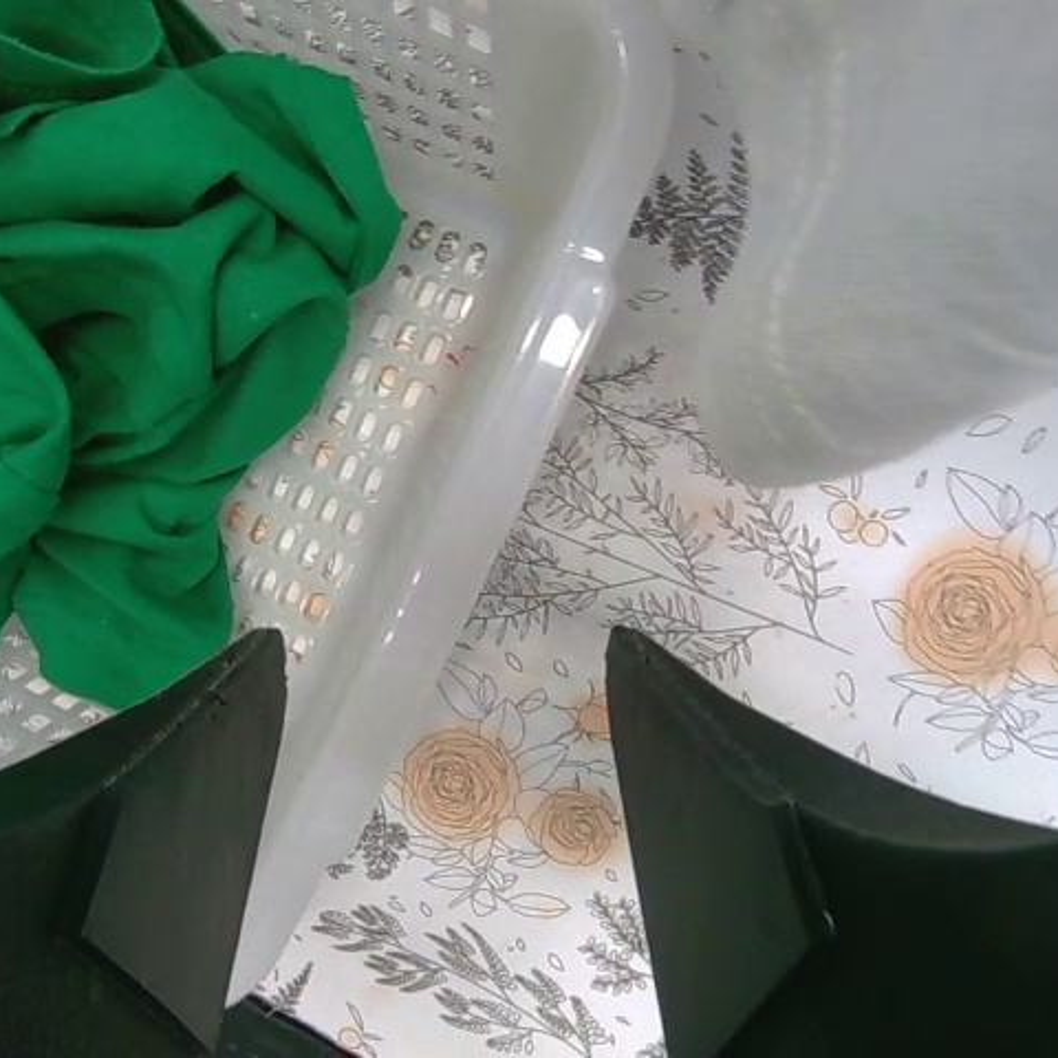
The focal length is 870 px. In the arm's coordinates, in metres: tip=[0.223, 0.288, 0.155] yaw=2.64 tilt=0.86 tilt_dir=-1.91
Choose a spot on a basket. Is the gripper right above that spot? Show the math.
Basket: at (519, 111)
Spot straight below the gripper: (530, 584)
Gap right in the image ≈ 0.004 m
Gap up in the image ≈ 0.125 m
Image right, in the arm's axes = (cos(yaw), sin(yaw)) = (cos(2.64), sin(2.64)) = (-0.877, 0.481)
Image up, in the arm's axes = (-sin(yaw), cos(yaw)) = (-0.481, -0.877)
Move = gap right · image right + gap up · image up = 0.004 · (-0.877, 0.481) + 0.125 · (-0.481, -0.877) = (-0.064, -0.108) m
Target = tip + move = (0.223, 0.288) + (-0.064, -0.108) = (0.159, 0.180) m
Distance to move = √((-0.064)² + (-0.108)²) = 0.126 m
Lined up (within 0.02 m)? 0.126 ≥ 0.02, so no
